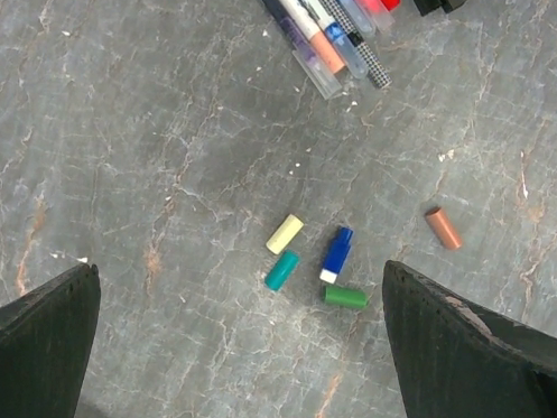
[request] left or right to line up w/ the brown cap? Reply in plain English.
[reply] Right, I think.
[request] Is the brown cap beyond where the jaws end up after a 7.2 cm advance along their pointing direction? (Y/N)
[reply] Y
